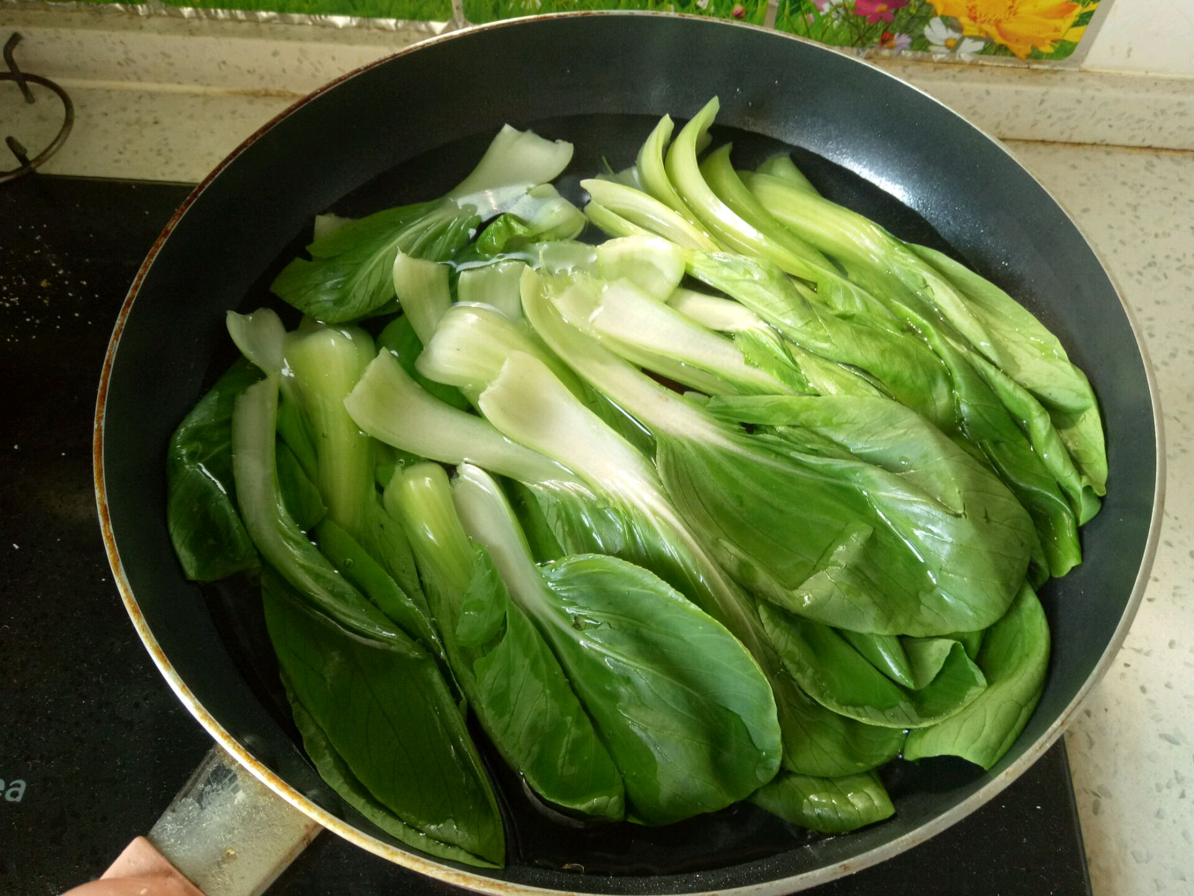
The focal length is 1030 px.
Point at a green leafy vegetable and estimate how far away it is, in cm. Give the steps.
Location: (831, 521)
Edges: (525, 311), (999, 612)
Span in pixels = sqrt((999 - 525)^2 + (612 - 311)^2) = 561 px
Real span: about 14.1 cm
Depth = focal length * real span / span in pixels = 1030 * 14.1 / 561 = 25.9 cm
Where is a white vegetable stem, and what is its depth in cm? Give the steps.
Location: (437, 425)
Edges: (354, 389), (568, 480)
Span in pixels = sqrt((568 - 354)^2 + (480 - 389)^2) = 233 px
Real span: about 6.6 cm
Depth = focal length * real span / span in pixels = 1030 * 6.6 / 233 = 29.2 cm
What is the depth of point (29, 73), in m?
0.390
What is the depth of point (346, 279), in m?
0.308
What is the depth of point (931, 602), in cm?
25.0
